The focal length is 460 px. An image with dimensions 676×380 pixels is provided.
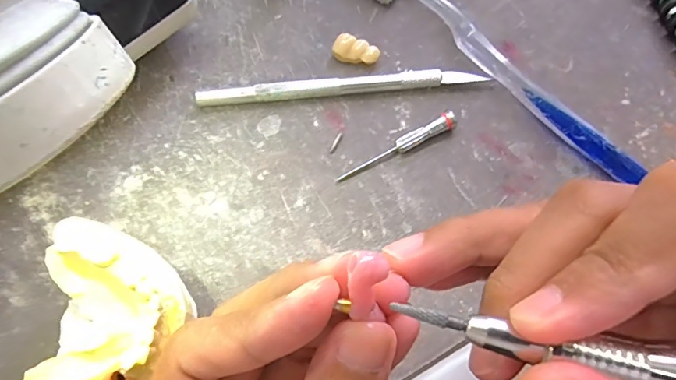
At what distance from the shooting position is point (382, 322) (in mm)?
113

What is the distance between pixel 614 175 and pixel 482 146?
0.058m

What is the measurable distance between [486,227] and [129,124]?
0.567 feet

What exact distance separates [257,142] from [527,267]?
138 millimetres

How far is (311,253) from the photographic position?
0.194 meters

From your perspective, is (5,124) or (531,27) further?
(531,27)

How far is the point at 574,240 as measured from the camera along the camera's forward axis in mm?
107

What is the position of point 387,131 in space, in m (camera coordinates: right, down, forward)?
(0.023, -0.027, 0.215)

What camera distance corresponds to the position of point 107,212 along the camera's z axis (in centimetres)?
20.0

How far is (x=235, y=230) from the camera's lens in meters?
0.198

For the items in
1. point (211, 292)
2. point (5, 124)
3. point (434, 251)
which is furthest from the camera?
point (211, 292)

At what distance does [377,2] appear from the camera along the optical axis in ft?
0.796

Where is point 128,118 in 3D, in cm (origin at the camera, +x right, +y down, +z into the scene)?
(-10.0, -3.4, 21.9)

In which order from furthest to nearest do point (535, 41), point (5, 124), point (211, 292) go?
point (535, 41), point (211, 292), point (5, 124)

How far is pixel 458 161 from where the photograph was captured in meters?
0.209

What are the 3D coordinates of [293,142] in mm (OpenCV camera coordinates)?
(-21, -22, 213)

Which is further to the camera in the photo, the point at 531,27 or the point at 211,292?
the point at 531,27

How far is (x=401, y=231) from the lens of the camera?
0.198 metres

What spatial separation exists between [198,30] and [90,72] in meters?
0.144

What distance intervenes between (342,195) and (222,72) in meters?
0.087

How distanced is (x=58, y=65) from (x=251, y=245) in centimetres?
11.2

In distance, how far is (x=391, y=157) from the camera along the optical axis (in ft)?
0.688
